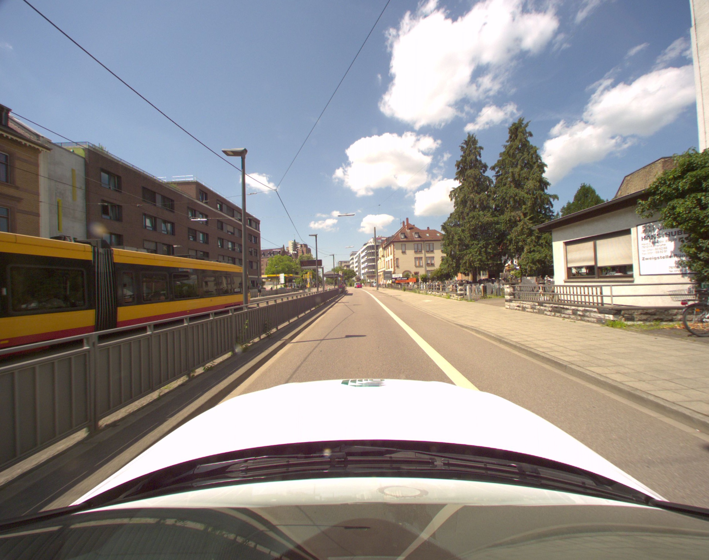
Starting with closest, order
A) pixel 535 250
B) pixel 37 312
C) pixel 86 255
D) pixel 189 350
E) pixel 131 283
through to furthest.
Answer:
pixel 189 350
pixel 37 312
pixel 86 255
pixel 131 283
pixel 535 250

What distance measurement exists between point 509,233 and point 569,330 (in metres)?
22.0

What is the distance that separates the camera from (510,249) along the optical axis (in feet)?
84.5

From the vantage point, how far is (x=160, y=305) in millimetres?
11555

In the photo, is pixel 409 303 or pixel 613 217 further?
pixel 409 303

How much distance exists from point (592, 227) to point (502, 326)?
18.1ft

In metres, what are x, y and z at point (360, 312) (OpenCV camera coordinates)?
(0.05, 1.72, 13.45)

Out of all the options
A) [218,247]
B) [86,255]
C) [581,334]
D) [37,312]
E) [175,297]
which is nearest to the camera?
[581,334]

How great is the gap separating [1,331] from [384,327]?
32.1 ft

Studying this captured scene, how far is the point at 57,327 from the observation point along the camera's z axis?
7.62 meters

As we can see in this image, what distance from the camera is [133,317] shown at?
33.4ft

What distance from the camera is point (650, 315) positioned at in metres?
6.61

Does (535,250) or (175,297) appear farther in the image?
(535,250)

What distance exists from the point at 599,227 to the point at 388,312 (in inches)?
338

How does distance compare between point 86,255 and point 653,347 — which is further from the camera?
point 86,255

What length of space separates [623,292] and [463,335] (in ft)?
19.0

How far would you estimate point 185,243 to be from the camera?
118ft

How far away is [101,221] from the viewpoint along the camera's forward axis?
2435 centimetres

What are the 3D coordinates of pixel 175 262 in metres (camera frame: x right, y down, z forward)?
(-8.83, -0.73, 12.75)

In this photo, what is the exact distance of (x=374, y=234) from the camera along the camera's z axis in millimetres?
51729

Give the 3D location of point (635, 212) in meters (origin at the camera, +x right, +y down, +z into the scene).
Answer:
(7.92, -1.87, 7.61)

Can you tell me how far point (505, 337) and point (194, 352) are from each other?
21.4 feet

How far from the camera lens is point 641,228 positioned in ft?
25.5
